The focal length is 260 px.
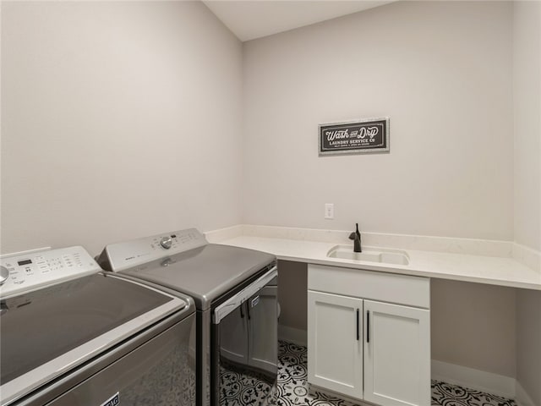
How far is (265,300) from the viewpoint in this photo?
139 cm

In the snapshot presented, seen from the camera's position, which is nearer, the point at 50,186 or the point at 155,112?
the point at 50,186

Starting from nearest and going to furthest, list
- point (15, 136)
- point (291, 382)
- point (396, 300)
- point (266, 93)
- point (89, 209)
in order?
point (15, 136) < point (89, 209) < point (396, 300) < point (291, 382) < point (266, 93)

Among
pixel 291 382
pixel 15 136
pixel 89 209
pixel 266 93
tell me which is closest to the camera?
pixel 15 136

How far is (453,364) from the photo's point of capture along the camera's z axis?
70.9 inches

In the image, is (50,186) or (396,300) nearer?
(50,186)

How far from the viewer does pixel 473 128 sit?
173cm

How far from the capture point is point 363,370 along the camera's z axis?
152 cm

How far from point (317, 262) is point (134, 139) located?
4.20ft

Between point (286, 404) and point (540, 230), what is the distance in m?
1.72

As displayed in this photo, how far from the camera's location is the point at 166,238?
149cm

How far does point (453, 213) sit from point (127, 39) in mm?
2266

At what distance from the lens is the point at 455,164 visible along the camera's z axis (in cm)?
178

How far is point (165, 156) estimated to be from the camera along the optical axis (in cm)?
163

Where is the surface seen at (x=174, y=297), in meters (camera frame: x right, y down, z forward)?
(-0.33, 0.33, 0.90)

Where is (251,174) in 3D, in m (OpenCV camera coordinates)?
(-0.18, -0.27, 2.46)

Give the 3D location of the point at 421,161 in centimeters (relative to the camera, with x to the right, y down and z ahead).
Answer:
(108, -30, 186)

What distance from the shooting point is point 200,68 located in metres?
1.93

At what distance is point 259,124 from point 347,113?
2.61 feet

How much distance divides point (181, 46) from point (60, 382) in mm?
1873

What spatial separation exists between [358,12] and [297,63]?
0.58 m

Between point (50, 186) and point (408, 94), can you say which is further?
point (408, 94)

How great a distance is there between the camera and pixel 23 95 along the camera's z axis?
100 centimetres
